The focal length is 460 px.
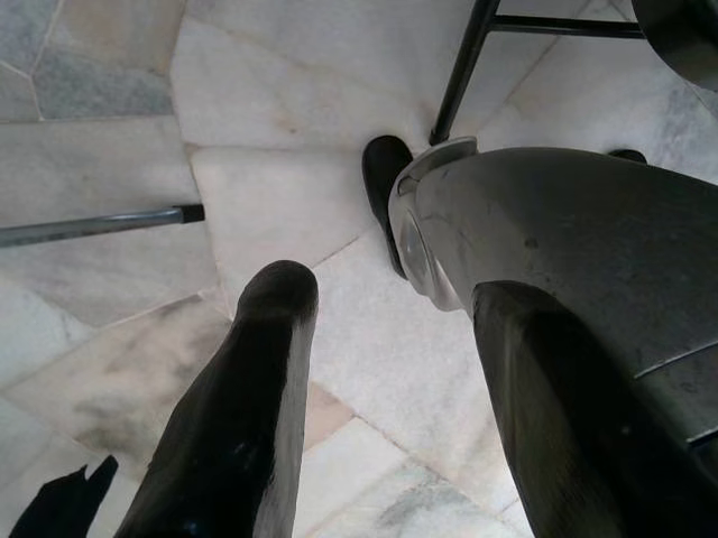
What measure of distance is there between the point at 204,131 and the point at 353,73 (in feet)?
0.657

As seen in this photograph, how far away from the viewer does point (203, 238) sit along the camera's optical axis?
606 mm

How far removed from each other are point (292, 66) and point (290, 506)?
0.567 m

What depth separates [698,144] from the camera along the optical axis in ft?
1.953

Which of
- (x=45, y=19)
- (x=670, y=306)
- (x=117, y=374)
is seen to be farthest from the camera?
(x=117, y=374)

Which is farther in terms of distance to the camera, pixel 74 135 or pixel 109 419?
pixel 109 419

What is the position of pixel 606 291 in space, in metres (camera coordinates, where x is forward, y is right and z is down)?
(0.110, 0.058, 0.006)

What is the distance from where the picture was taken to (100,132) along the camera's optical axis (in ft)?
1.878

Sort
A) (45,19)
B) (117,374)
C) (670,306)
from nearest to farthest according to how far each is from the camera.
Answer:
1. (670,306)
2. (45,19)
3. (117,374)

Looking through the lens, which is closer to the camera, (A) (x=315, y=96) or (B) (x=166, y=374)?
(A) (x=315, y=96)

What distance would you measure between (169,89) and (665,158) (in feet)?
2.100

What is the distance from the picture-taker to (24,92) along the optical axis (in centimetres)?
56.0

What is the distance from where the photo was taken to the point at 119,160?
0.581m

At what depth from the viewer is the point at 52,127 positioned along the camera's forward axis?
570 millimetres

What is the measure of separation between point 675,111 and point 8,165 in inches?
33.65

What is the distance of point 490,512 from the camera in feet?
2.357

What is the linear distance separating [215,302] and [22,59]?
0.371 metres

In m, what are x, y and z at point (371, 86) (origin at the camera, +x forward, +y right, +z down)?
(0.568, 0.009, -0.221)

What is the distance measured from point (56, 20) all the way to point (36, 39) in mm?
34

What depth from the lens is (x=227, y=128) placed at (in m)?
0.575

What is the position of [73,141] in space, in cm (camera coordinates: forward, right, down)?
(57.4, -36.7, -15.5)

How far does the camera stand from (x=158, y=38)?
0.549 meters

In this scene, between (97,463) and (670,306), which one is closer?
(670,306)
